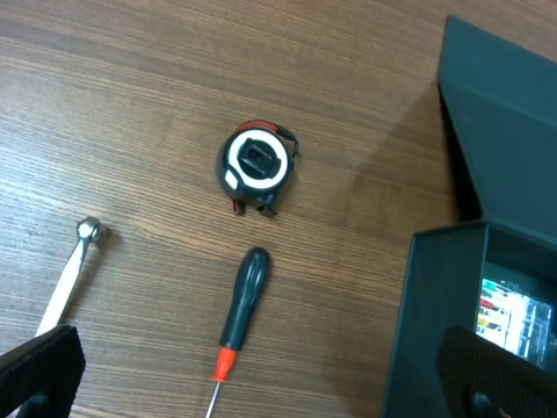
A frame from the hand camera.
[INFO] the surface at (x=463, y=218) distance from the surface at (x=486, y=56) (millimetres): 182
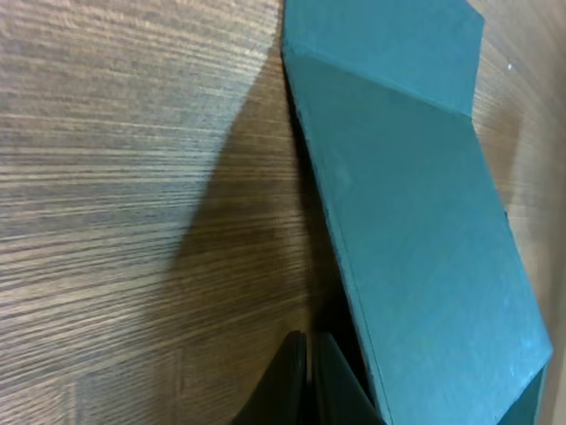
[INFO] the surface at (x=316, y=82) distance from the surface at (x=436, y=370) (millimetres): 135
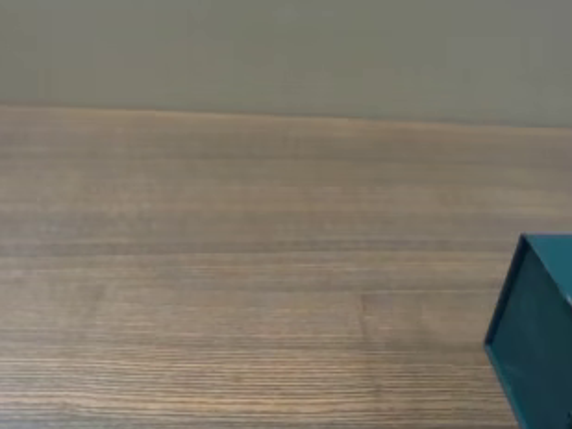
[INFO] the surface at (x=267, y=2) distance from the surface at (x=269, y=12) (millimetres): 9
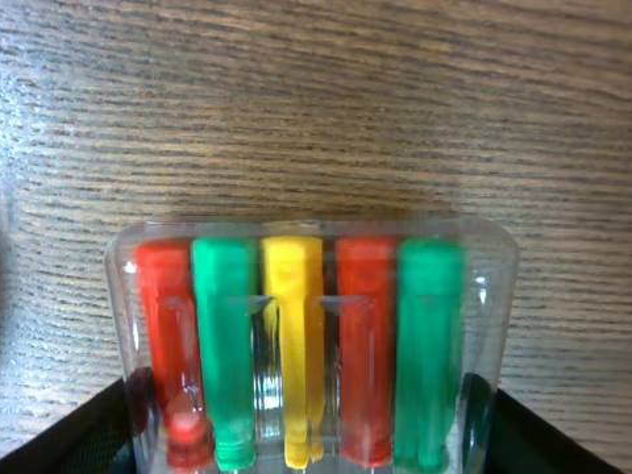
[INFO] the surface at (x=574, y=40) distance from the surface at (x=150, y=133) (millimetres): 87
